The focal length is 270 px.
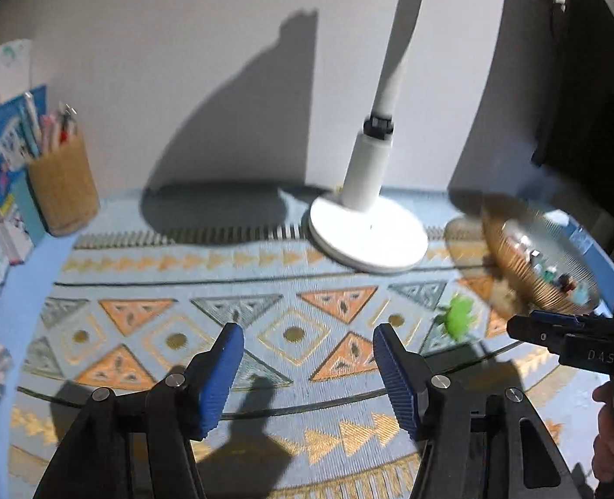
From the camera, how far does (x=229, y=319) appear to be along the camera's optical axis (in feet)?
0.711

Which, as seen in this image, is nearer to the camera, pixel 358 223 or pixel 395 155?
pixel 358 223

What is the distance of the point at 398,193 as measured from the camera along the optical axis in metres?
0.424

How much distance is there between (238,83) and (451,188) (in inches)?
15.76

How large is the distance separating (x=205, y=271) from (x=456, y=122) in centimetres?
42.7

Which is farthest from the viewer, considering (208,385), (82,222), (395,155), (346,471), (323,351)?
(395,155)

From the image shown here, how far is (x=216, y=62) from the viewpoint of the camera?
0.252 meters

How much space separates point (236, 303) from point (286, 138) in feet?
0.754

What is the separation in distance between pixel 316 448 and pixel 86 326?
0.723 ft

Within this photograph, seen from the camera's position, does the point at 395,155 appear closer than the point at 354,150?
No

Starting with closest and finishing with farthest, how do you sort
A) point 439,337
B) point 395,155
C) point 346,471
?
1. point 346,471
2. point 439,337
3. point 395,155

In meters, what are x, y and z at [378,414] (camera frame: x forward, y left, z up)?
(0.168, -0.054, -0.123)

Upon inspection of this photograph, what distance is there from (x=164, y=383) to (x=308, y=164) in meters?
0.349

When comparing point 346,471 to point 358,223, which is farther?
point 358,223

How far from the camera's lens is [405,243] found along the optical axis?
1.011 feet

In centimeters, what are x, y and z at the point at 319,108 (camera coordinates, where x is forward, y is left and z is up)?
(31.9, -1.6, 18.6)

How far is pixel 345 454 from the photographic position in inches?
5.59

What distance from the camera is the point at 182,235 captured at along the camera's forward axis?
0.287 m

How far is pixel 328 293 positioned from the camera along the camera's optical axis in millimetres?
256

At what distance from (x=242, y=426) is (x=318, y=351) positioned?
8.6 cm

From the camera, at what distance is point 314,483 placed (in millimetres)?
124

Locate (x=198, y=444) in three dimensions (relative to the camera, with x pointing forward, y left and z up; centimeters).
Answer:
(13.3, 7.2, -12.9)

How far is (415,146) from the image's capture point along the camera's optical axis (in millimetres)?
376
